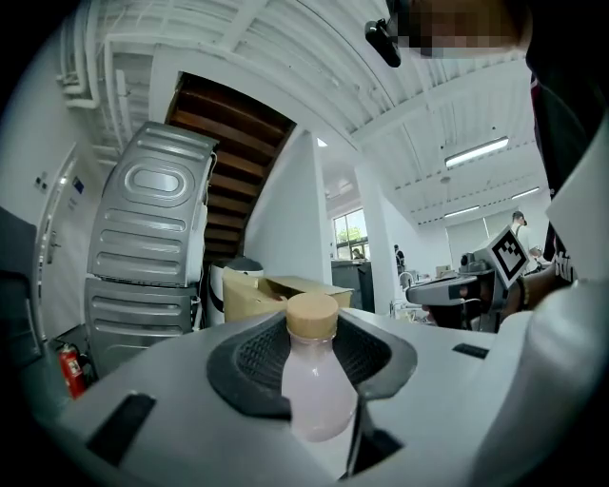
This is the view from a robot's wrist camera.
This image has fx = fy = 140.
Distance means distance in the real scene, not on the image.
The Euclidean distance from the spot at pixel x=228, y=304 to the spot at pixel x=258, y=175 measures 1.46 m.
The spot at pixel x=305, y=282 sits 0.90 m from the camera.
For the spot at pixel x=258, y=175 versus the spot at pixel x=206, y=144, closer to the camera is the spot at pixel x=206, y=144.
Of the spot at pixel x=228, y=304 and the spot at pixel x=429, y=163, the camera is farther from the spot at pixel x=429, y=163.
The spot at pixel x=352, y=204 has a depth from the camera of 4.47 m.
